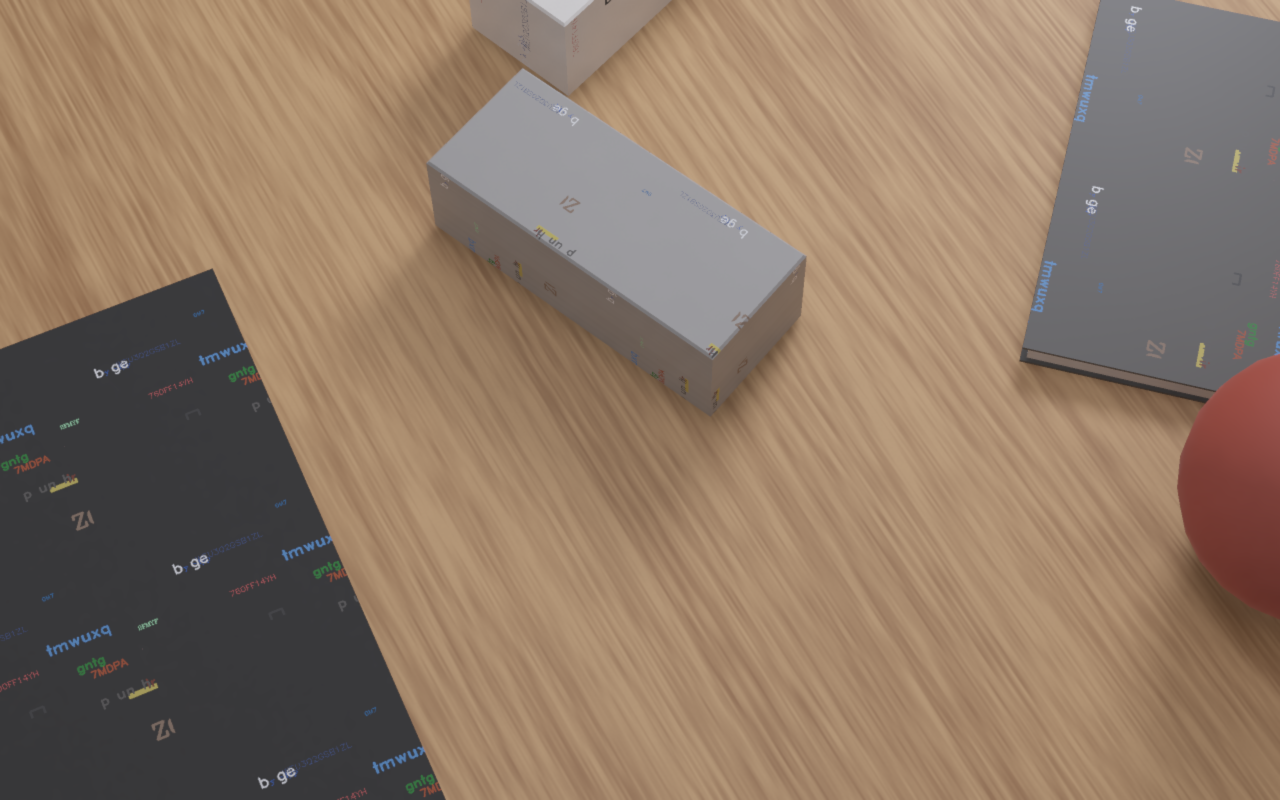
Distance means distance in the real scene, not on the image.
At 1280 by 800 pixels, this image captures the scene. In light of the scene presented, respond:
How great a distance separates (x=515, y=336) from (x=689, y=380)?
62 mm

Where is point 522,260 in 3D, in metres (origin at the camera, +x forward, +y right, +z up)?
(0.773, -0.037, 0.044)

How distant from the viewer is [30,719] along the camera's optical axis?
2.258 ft

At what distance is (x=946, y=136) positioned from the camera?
2.675 ft

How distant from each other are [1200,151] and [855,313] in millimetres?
128

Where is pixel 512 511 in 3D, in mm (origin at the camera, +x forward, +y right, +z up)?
(750, -39, -34)

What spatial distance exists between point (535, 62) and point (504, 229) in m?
0.09

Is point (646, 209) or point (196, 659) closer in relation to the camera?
point (196, 659)

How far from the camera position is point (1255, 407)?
0.69 m

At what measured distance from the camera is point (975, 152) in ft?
2.66

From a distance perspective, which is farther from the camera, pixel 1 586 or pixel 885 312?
pixel 885 312

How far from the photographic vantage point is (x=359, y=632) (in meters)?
0.70

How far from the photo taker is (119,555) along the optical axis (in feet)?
2.34

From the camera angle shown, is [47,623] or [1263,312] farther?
[1263,312]

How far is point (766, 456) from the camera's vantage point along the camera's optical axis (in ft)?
2.49

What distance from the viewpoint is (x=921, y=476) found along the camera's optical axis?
75.4 cm

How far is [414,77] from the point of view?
2.719 feet

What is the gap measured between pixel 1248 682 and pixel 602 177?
0.25 m

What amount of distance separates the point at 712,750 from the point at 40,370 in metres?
0.23

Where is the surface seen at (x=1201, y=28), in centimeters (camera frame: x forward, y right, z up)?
(82.5, 19.0, 12.6)

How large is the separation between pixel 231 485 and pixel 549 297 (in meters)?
0.12
